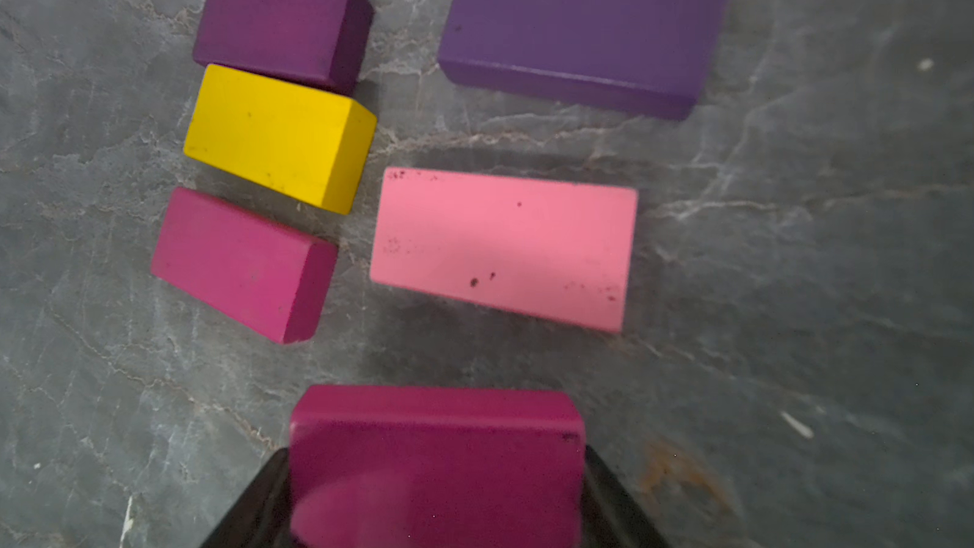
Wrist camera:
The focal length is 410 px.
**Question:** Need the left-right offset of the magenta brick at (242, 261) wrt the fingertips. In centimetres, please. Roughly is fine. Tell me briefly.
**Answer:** Maybe 6 cm to the left.

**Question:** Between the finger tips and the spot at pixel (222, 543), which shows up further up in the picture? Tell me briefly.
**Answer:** In the picture, the finger tips appear further up.

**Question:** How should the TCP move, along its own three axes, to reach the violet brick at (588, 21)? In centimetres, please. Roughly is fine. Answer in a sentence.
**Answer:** Using the gripper's own axes, the move from the fingertips to the violet brick at (588, 21) is 3 cm to the right, 9 cm up and 4 cm forward.

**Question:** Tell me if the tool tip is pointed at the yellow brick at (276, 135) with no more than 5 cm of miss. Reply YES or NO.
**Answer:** NO

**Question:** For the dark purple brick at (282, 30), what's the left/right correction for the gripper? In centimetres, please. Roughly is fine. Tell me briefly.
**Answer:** About 5 cm to the left.

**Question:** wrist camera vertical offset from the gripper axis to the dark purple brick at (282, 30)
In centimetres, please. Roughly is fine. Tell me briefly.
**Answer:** Estimate: 8 cm up.

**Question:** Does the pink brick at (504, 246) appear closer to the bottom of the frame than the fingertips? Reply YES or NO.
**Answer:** NO.

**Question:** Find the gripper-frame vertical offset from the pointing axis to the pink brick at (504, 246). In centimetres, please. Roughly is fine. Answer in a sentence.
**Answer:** It's 4 cm up.

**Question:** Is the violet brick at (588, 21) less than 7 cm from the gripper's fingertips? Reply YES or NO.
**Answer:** NO

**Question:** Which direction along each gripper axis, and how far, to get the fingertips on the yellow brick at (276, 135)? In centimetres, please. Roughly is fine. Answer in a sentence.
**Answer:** It's 5 cm to the left, 6 cm up and 6 cm forward in the gripper's frame.

